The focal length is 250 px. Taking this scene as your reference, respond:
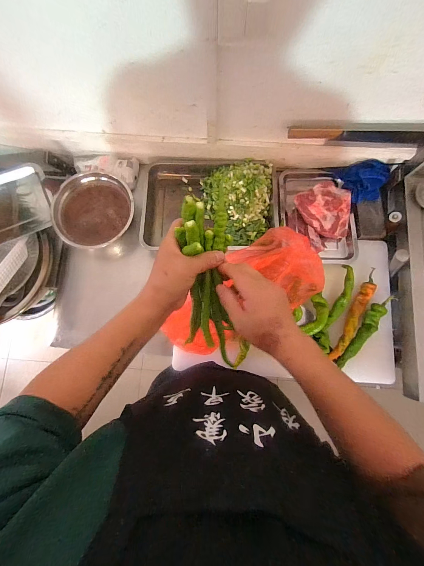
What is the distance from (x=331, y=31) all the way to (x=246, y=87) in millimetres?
169

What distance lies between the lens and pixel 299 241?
60.5 centimetres

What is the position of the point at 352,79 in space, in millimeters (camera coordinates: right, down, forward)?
(284, -410, 504)

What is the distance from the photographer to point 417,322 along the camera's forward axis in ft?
2.10

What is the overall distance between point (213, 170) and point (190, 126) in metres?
0.15

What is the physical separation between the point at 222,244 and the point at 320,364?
0.21 metres

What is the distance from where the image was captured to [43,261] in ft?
2.43

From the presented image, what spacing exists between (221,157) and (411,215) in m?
0.56

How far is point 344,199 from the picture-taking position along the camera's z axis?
67.9 centimetres

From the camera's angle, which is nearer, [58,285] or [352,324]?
[352,324]

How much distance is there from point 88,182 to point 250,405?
73.0 cm

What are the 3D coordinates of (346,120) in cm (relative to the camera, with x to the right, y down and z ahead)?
(32.3, -38.9, 60.0)

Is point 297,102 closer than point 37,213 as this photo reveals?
Yes

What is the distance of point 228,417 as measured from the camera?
12.53 inches

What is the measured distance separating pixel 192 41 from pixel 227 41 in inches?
2.46

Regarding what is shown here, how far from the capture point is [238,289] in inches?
13.11

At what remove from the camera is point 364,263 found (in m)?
0.72

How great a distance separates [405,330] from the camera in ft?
2.19

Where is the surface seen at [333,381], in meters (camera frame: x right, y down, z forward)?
(0.161, 0.130, 0.331)

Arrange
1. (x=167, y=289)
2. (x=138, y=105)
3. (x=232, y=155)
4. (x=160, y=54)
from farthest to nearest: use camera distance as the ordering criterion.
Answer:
(x=232, y=155) → (x=138, y=105) → (x=160, y=54) → (x=167, y=289)

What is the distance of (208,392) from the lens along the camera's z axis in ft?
1.18

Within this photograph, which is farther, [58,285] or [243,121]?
[58,285]

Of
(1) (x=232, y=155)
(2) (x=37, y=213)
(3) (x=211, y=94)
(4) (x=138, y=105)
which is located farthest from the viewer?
(2) (x=37, y=213)
